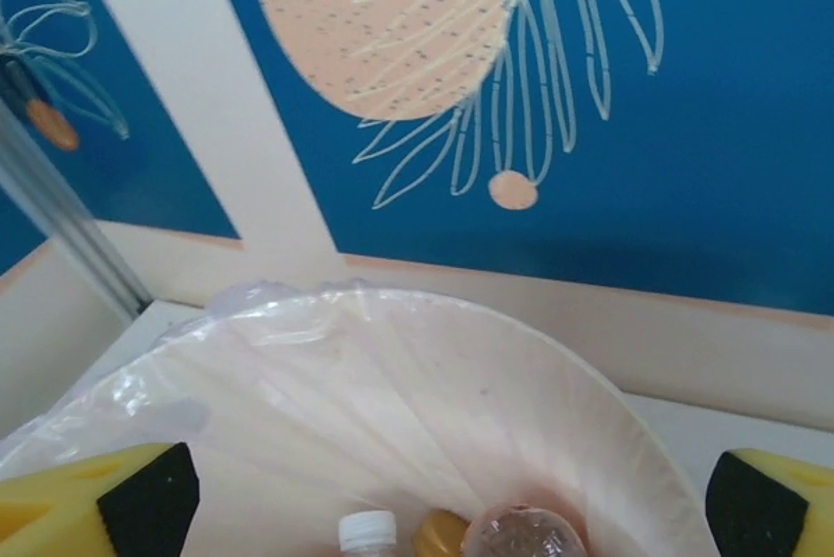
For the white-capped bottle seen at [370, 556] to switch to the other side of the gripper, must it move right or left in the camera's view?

right

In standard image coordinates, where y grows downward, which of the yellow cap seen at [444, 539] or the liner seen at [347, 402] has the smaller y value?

the liner

